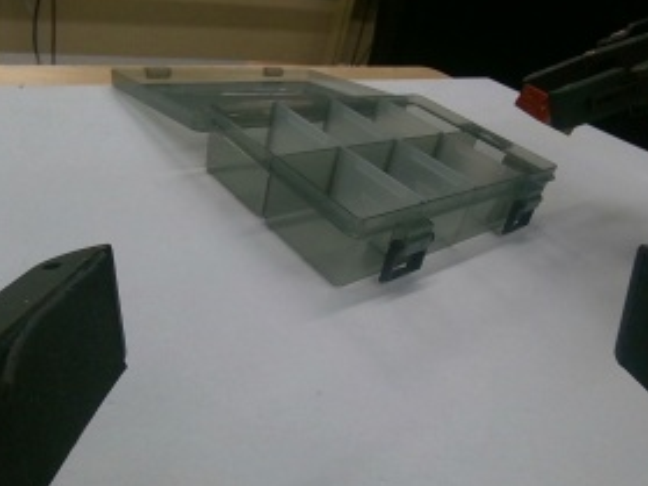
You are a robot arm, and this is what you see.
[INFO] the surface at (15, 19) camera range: 1.317 m.
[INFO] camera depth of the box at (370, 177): 0.274 m.
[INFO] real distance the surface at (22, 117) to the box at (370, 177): 0.222 m.
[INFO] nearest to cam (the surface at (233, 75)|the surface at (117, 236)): The surface at (117, 236).
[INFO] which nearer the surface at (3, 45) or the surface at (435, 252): The surface at (435, 252).
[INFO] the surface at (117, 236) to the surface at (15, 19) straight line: 1.419 m.
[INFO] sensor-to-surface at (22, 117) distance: 0.312 m.
